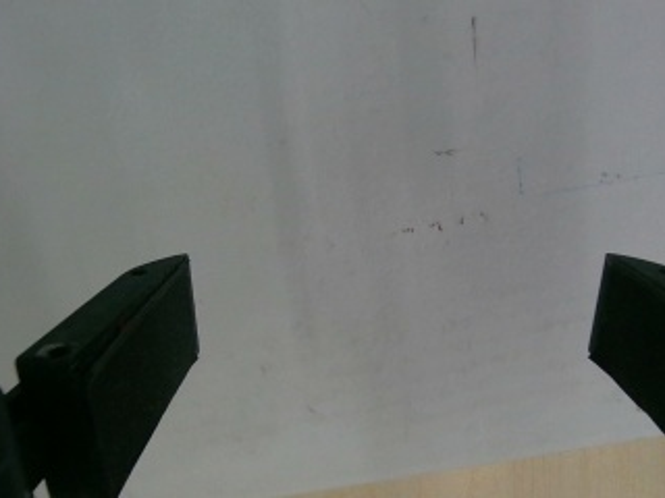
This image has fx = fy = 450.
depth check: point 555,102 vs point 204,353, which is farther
Point 204,353
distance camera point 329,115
6.3 inches
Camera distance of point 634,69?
6.1 inches
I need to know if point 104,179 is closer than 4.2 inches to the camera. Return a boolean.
False
